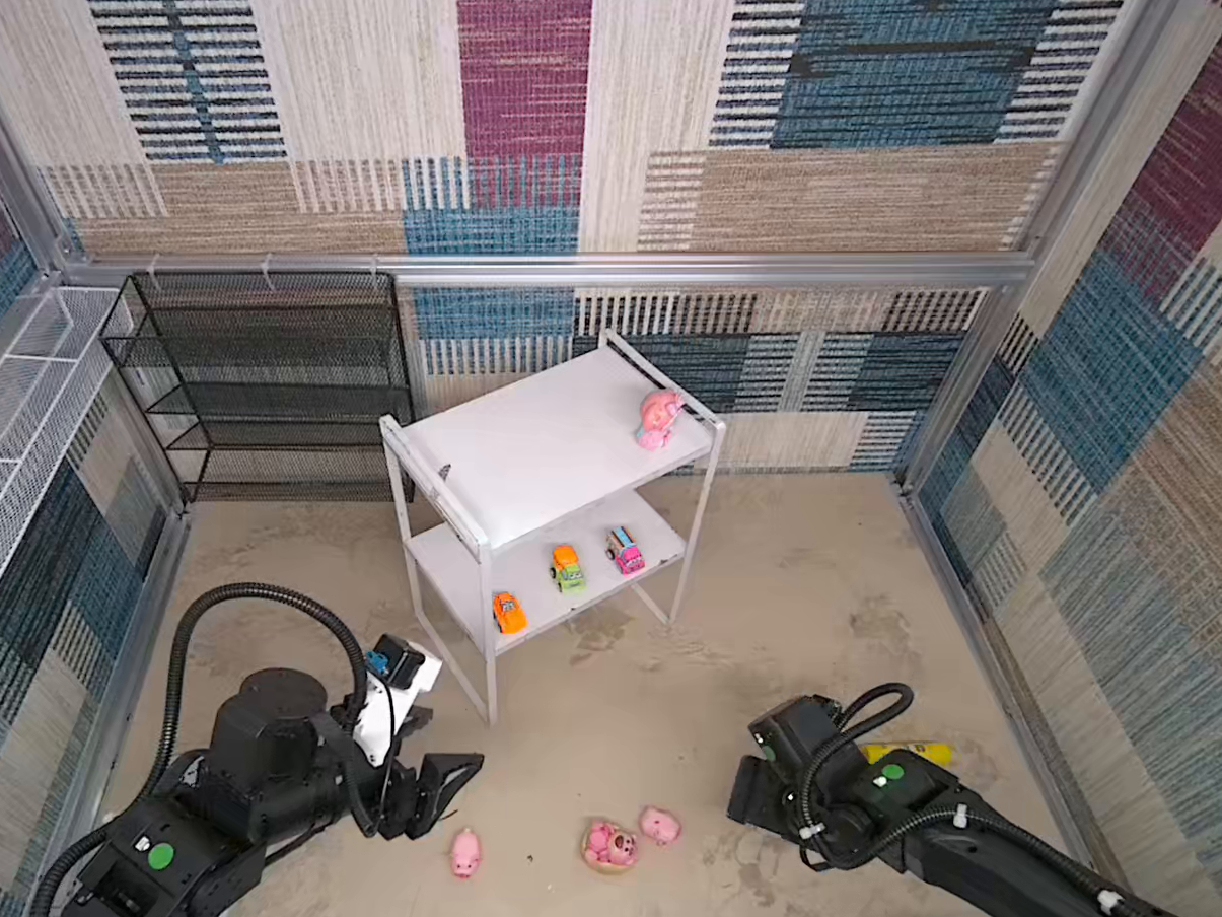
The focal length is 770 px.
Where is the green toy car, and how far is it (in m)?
(566, 568), 0.882 m
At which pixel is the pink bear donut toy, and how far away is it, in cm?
(608, 848), 83.7 cm
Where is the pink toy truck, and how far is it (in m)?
(629, 560), 0.898 m
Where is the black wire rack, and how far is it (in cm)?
(254, 383), 112.0 cm
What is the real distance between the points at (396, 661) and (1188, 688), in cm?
77.9
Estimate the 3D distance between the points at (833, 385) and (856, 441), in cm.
13.3
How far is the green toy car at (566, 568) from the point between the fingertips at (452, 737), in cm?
27.6
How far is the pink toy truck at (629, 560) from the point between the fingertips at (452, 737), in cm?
32.9
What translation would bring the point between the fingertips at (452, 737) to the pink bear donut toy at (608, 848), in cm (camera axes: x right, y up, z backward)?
15.7, -15.8, -16.1
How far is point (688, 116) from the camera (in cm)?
84.3
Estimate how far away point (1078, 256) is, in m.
0.897
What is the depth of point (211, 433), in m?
1.153
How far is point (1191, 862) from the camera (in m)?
0.765
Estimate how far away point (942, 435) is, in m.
1.184
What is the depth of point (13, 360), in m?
0.831
